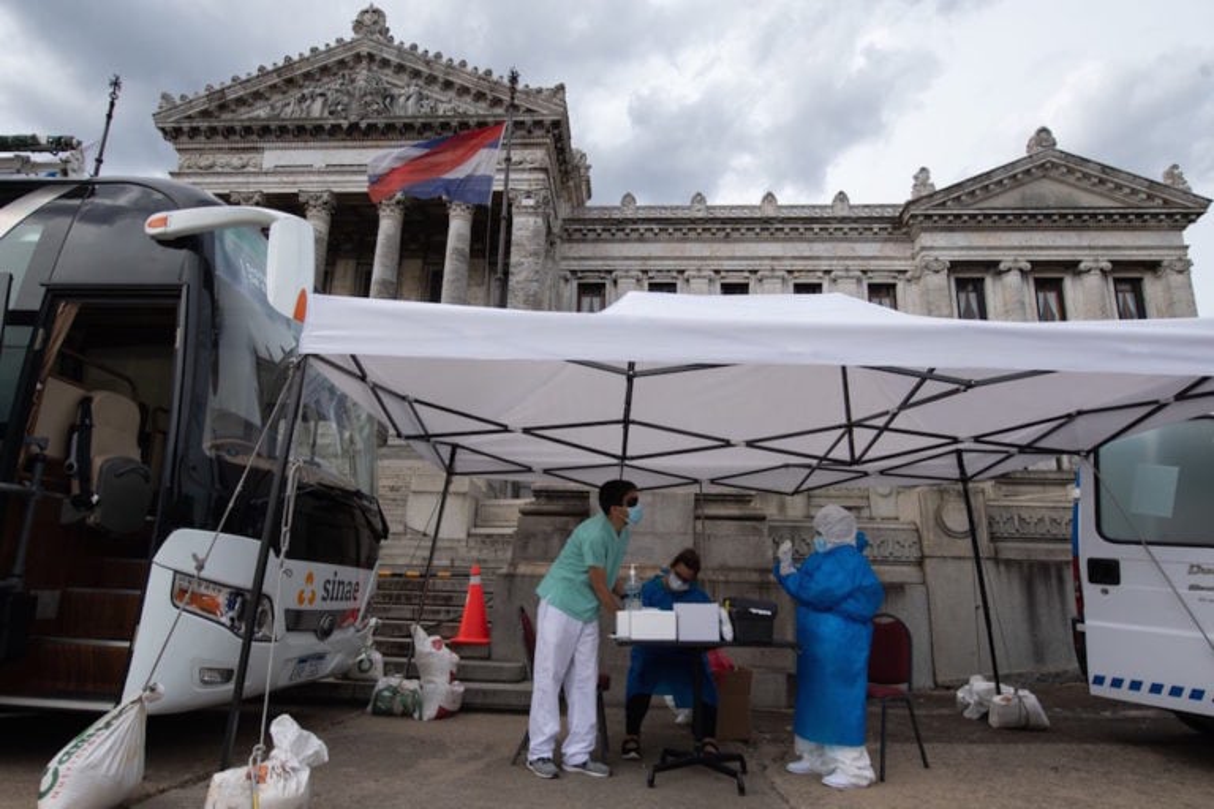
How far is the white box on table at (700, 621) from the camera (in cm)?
462.1
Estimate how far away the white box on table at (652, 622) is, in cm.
463.7
